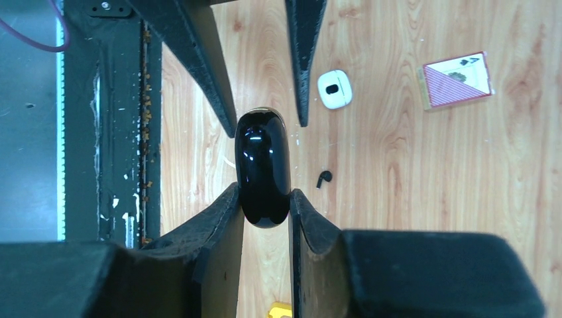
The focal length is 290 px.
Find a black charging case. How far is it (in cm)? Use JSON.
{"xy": [263, 156], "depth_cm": 11.5}
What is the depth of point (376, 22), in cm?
42.8
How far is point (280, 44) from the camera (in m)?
0.43
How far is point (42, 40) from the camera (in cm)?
43.4
